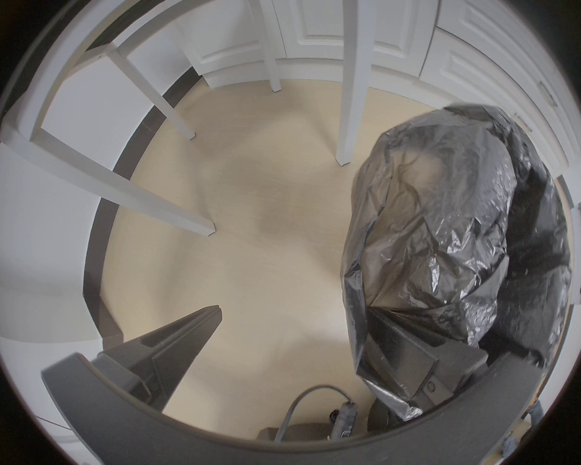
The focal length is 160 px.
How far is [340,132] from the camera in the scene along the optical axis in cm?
23.7

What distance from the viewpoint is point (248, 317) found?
0.925ft

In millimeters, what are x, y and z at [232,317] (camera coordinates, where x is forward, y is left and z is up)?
(287, 117, -172)

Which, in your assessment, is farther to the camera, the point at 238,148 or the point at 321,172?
the point at 238,148

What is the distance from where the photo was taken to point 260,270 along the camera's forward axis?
0.974 feet

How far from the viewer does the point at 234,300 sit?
294 millimetres

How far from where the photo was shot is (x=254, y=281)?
295mm

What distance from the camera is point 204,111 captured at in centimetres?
46.0

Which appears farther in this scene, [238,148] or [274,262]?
[238,148]

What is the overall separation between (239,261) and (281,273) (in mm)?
91

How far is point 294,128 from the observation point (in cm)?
35.6

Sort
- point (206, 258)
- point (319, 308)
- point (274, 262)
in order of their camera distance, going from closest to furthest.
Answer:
point (319, 308)
point (274, 262)
point (206, 258)

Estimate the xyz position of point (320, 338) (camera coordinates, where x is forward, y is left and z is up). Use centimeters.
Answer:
(25.1, -5.6, -19.2)

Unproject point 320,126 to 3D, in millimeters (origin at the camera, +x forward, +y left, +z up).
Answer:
(345, -78, 270)

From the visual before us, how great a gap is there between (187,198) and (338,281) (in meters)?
0.415

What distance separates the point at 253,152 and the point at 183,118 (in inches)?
18.05

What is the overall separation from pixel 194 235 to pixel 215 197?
10.6 centimetres

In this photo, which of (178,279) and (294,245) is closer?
(294,245)

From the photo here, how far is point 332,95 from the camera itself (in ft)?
1.203

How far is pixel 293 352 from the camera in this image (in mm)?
253

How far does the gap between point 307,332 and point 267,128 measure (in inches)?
19.16

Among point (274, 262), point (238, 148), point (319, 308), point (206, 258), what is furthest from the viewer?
point (238, 148)

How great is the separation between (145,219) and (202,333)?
0.537 metres
